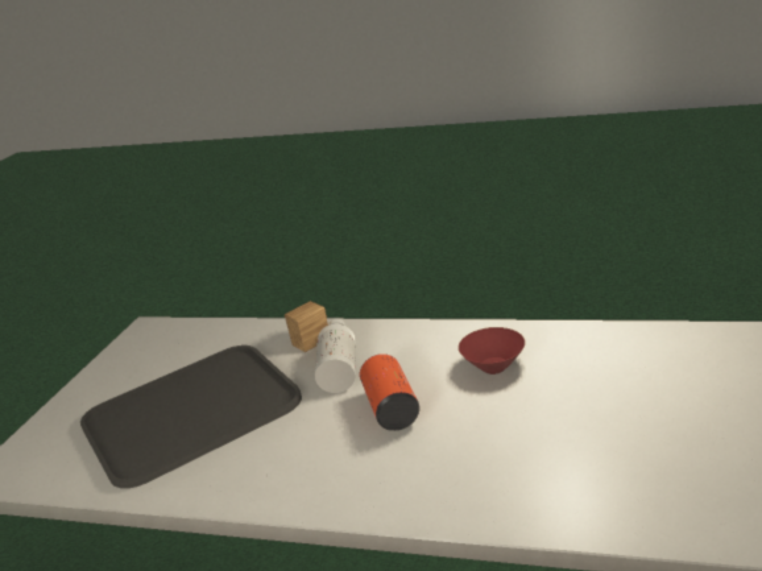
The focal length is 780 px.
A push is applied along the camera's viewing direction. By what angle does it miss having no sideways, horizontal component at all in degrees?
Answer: Roughly 63 degrees.
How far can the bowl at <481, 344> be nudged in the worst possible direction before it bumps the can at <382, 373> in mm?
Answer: Roughly 93 mm.
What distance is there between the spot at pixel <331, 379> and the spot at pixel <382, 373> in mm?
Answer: Roughly 116 mm.
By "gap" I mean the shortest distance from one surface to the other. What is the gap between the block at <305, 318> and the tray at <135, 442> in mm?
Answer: Roughly 58 mm.
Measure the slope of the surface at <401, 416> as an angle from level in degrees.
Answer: Roughly 90 degrees.
